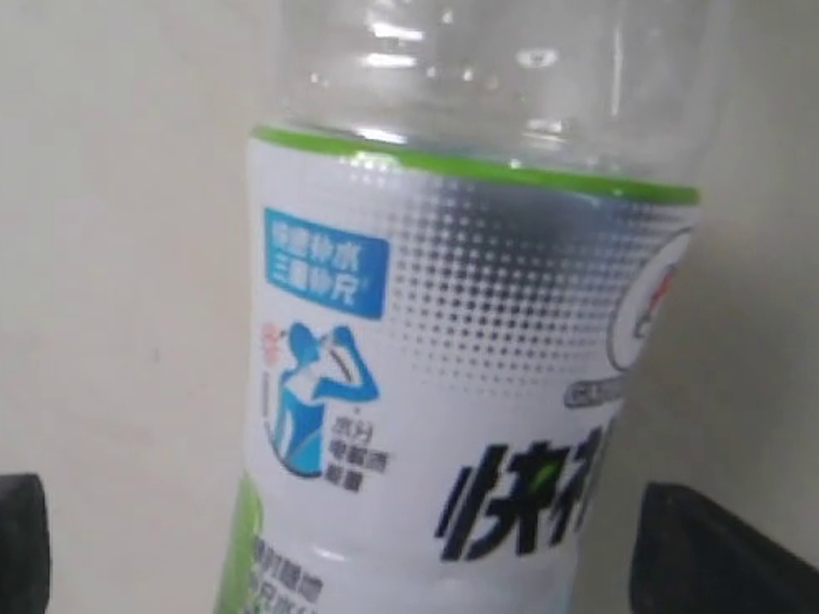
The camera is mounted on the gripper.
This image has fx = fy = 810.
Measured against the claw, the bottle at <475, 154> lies right.
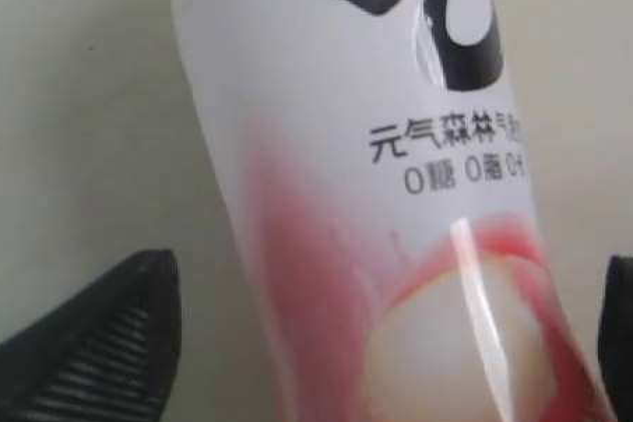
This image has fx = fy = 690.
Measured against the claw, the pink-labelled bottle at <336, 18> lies left.
